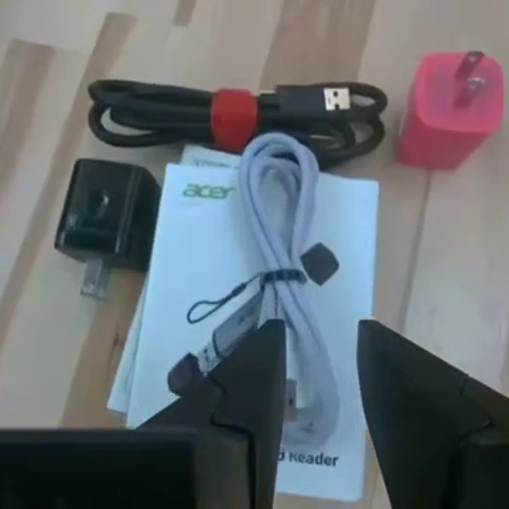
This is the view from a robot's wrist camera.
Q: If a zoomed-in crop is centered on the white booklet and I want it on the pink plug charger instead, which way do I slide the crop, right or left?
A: right
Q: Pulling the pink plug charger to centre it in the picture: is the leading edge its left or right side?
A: left
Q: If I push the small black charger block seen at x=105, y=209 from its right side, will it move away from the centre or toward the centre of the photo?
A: away from the centre
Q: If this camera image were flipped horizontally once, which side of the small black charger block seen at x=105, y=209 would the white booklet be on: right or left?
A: left
